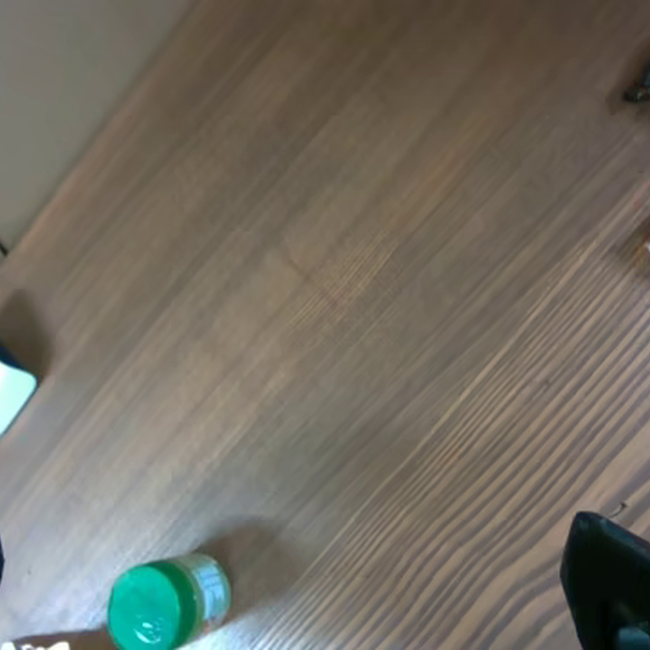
Where does the bottle at x=168, y=605 sit laterally compared with the fingertips?
[A] right by 8cm
[B] left by 8cm
-> [B]
Per the end effector's camera, does it need to go up or down to point at the bottle at x=168, y=605?
[A] down
[B] up
-> [A]
Looking at this photo, what's the depth of the bottle at x=168, y=605?
[A] 42cm
[B] 61cm
-> [A]
